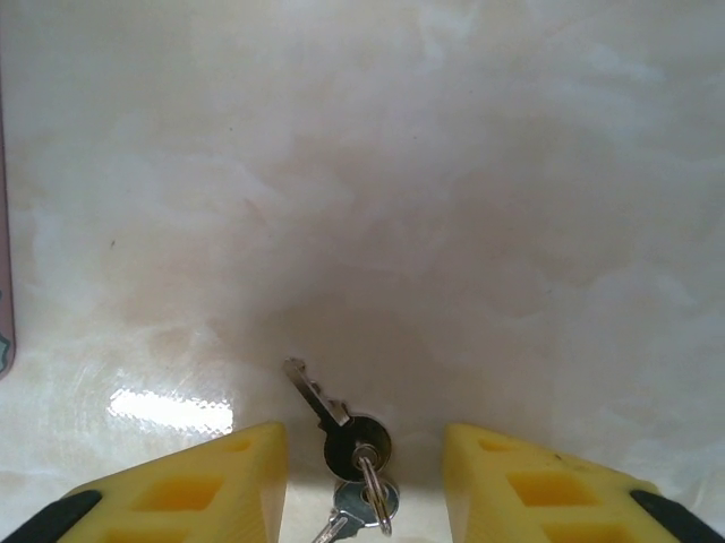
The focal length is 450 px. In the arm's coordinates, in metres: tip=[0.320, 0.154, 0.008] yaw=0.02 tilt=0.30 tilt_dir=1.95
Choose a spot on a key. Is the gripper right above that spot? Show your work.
Key: pixel (354, 515)
Where the gripper would land: (365, 444)
Gap right in the image: about -0.002 m
Gap up in the image: about -0.018 m
Image right, in the arm's axes = (cos(yaw), sin(yaw)) = (cos(0.02), sin(0.02)) = (1.000, 0.020)
Image up, in the arm's axes = (-sin(yaw), cos(yaw)) = (-0.020, 1.000)
Move = gap right * image right + gap up * image up = -0.002 * (1.000, 0.020) + (-0.018) * (-0.020, 1.000) = (-0.002, -0.018) m
New position = tip + move = (0.320, 0.154) + (-0.002, -0.018) = (0.318, 0.136) m
Distance to move = sqrt((-0.002)^2 + (-0.018)^2) = 0.018 m
Lined up (within 0.02 m)? 0.018 < 0.02, so yes
